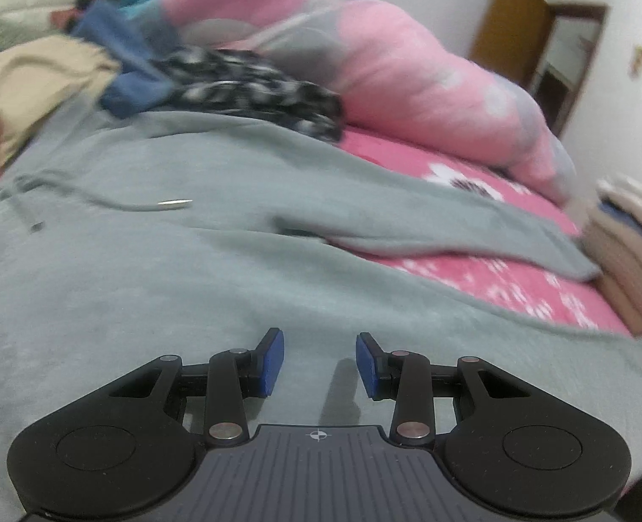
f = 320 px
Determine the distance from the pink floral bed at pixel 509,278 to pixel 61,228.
42 cm

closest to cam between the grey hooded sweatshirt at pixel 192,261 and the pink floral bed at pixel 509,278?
The grey hooded sweatshirt

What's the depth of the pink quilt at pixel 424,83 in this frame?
56 cm

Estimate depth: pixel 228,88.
38 cm

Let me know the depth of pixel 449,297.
23 cm

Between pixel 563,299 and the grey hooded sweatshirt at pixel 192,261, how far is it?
44 cm

